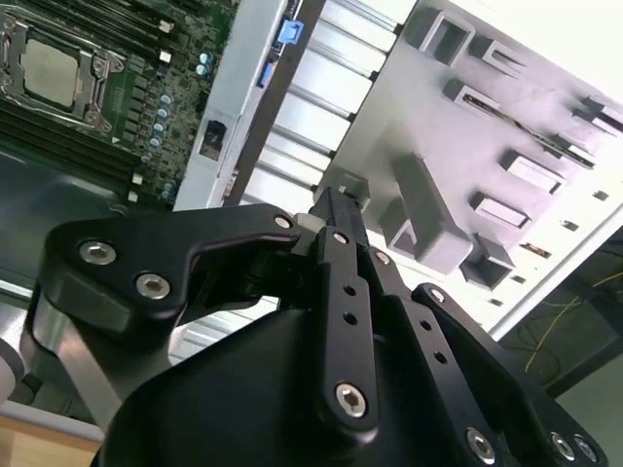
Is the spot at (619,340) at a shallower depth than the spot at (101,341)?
No
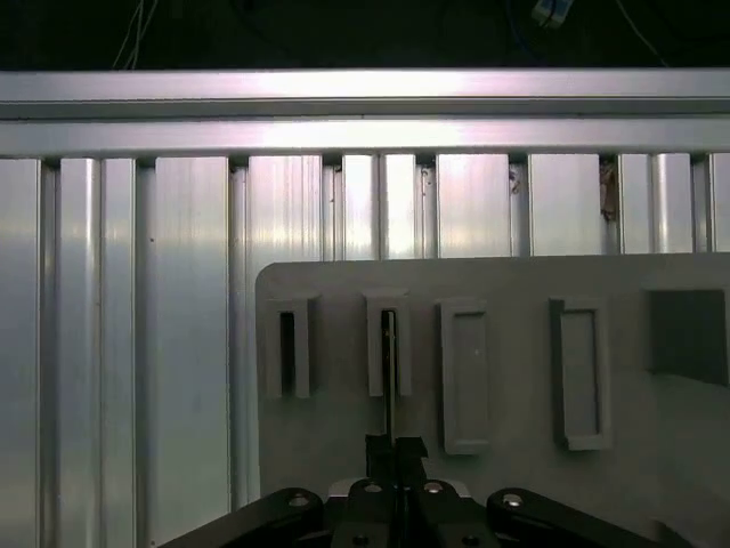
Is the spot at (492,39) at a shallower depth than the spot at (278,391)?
No
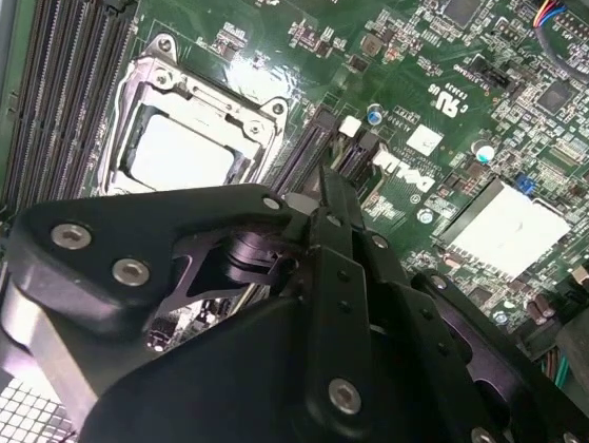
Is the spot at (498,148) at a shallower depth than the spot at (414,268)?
Yes
